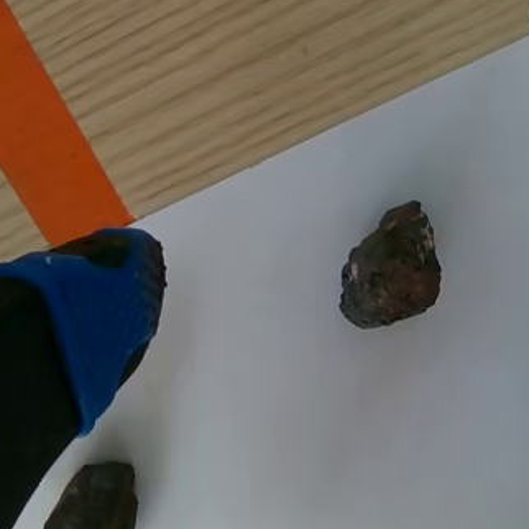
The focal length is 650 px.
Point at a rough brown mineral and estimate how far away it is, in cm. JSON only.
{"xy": [393, 273], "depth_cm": 12.8}
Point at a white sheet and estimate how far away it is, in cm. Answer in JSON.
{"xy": [498, 464], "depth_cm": 16.5}
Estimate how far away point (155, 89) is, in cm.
13.7
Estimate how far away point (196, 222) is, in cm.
14.5
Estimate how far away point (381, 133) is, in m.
0.14
